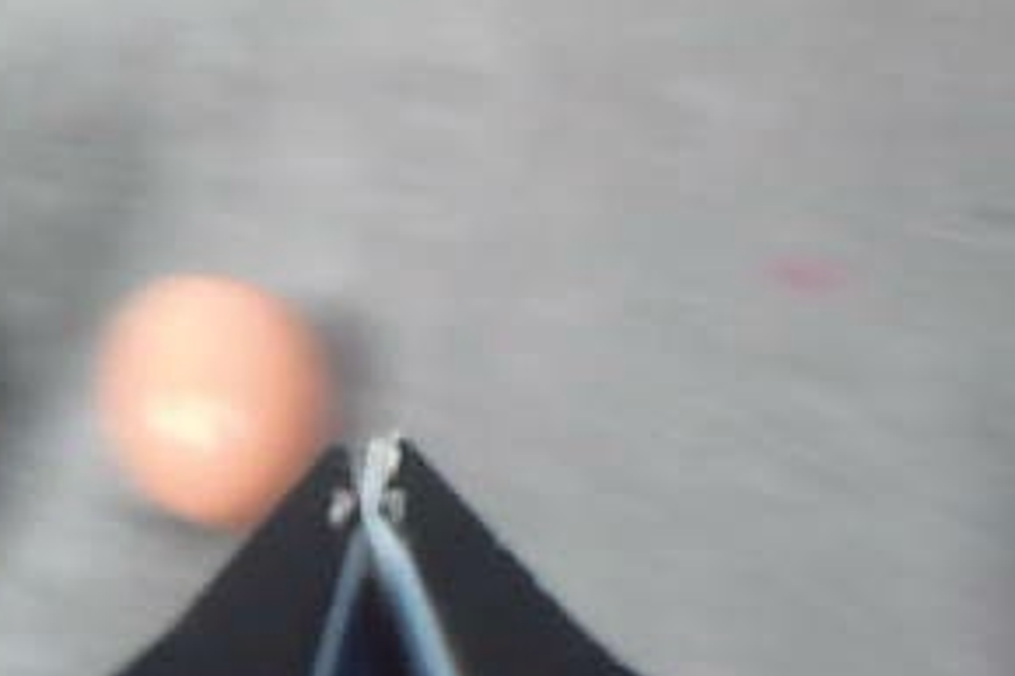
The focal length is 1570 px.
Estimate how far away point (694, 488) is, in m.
0.275
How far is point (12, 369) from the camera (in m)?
0.419
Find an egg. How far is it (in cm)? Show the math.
Position in the image: (215, 369)
Endpoints: (99, 399), (330, 399)
Size in the image = 330 - 99 = 231 px
Physical size ≈ 4.8 cm
Depth = focal length · physical size / size in the image = 1570 · 4.8 / 231 = 32.6 cm
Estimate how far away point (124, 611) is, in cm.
33.1
